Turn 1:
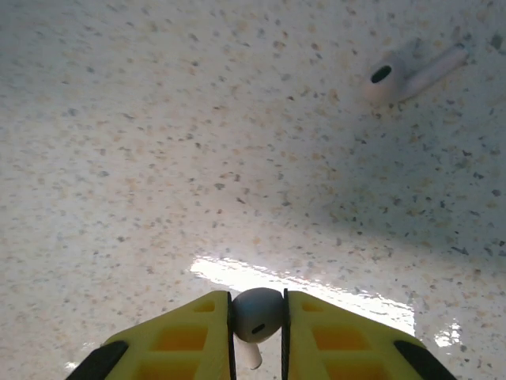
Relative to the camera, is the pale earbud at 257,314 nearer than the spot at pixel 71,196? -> Yes.
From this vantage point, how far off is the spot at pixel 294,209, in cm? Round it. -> 13
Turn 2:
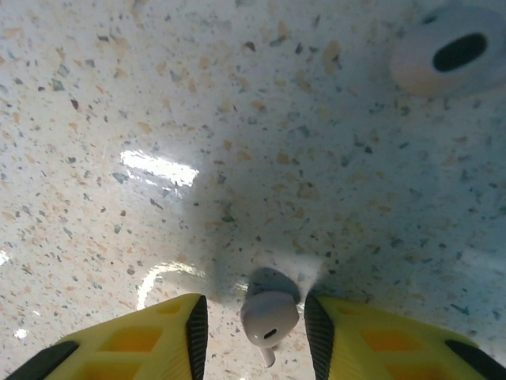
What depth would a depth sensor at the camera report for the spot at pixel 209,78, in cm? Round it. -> 7
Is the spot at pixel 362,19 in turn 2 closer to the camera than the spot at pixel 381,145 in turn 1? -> Yes.
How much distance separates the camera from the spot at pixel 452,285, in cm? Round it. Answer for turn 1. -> 11
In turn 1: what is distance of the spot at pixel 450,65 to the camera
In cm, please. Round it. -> 10
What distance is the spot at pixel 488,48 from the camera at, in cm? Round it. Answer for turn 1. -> 10
